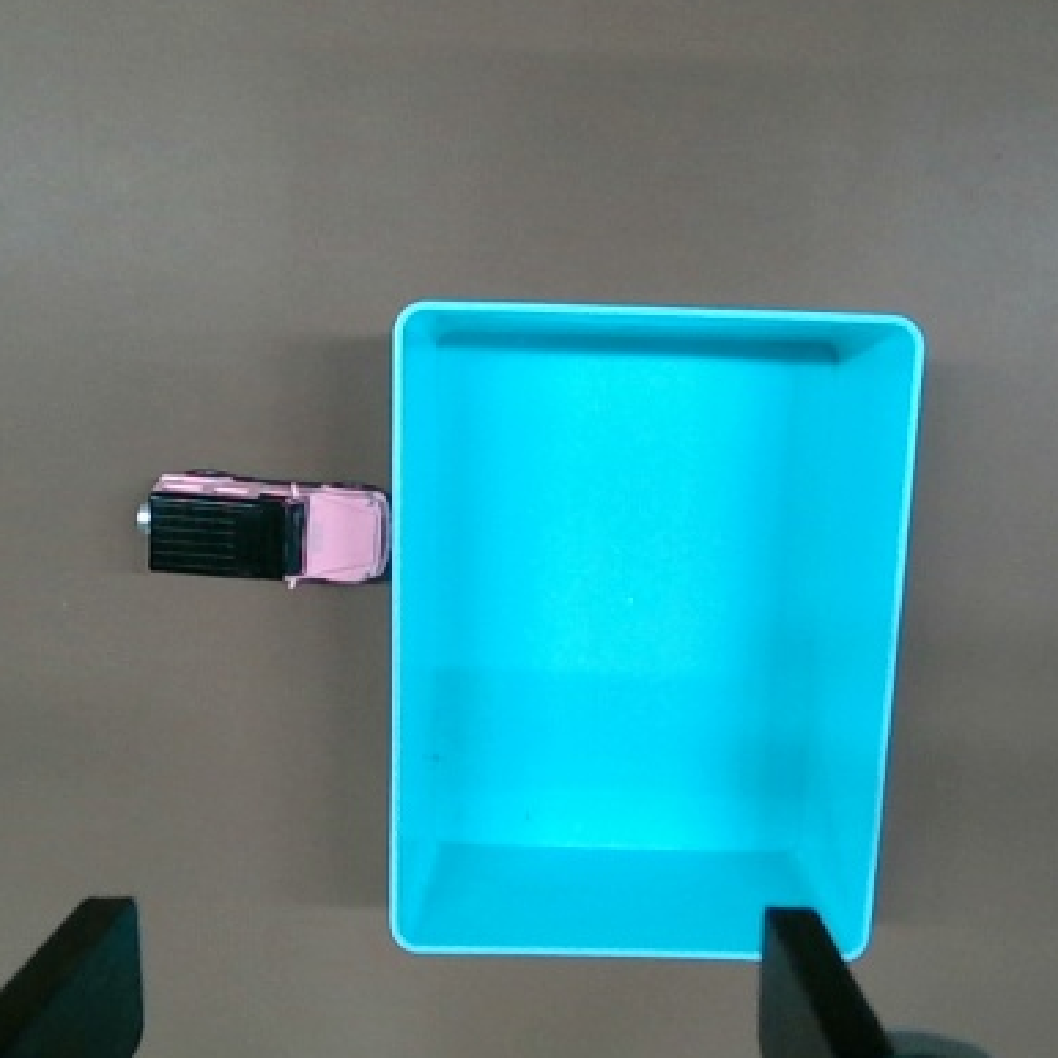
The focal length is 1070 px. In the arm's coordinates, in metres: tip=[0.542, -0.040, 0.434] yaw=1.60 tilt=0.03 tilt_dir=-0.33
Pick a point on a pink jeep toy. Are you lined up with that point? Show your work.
Pink jeep toy: at (269, 533)
Spot straight below the gripper: (512, 529)
Error right in the image ≈ -0.125 m
Error up in the image ≈ 0.007 m
Image right, in the arm's axes = (cos(yaw), sin(yaw)) = (cos(1.60), sin(1.60)) = (-0.029, 1.000)
Image up, in the arm's axes = (-sin(yaw), cos(yaw)) = (-1.000, -0.029)
Move = error right * image right + error up * image up = -0.125 * (-0.029, 1.000) + 0.007 * (-1.000, -0.029) = (-0.003, -0.125) m
New position = tip + move = (0.542, -0.040) + (-0.003, -0.125) = (0.539, -0.165) m
Distance to move = sqrt((-0.003)^2 + (-0.125)^2) = 0.125 m
Lined up (within 0.02 m)? 0.125 >= 0.02, so no
